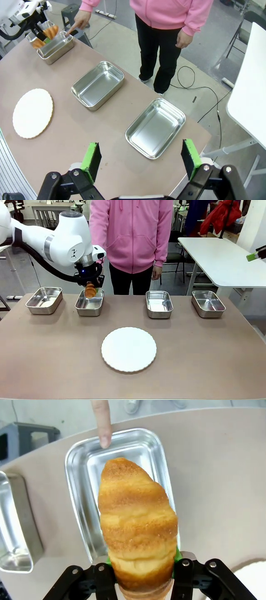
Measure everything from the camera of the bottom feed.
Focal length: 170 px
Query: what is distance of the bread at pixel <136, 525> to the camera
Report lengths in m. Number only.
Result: 0.104
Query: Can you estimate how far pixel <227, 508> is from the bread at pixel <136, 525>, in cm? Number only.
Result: 22.0
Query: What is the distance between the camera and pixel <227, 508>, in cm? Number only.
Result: 25.6
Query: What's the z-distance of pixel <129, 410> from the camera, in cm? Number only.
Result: 101.7
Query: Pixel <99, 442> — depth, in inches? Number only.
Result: 8.2
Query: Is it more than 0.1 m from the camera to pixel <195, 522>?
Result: yep
